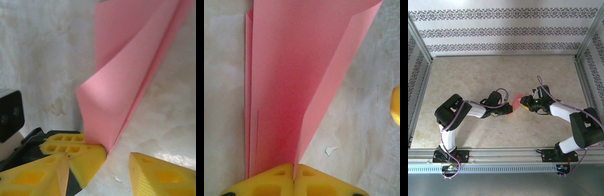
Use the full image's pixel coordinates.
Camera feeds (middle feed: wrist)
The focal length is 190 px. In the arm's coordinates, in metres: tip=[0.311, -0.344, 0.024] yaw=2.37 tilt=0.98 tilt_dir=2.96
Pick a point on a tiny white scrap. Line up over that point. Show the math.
Tiny white scrap: at (331, 150)
Going straight down, the gripper lands at: (281, 169)
Gap right in the picture ~ 0.052 m
Gap up in the picture ~ 0.001 m
Picture right, in the arm's axes = (cos(yaw), sin(yaw)) = (cos(2.37), sin(2.37)) = (-0.717, 0.697)
Picture up, in the arm's axes = (-sin(yaw), cos(yaw)) = (-0.697, -0.717)
Move = gap right * picture right + gap up * picture up = 0.052 * (-0.717, 0.697) + 0.001 * (-0.697, -0.717) = (-0.038, 0.036) m
Target = tip + move = (0.311, -0.344) + (-0.038, 0.036) = (0.273, -0.308) m
Length of the move = sqrt((-0.038)**2 + 0.036**2) = 0.052 m
Already lined up (within 0.02 m)? 0.052 >= 0.02, so no
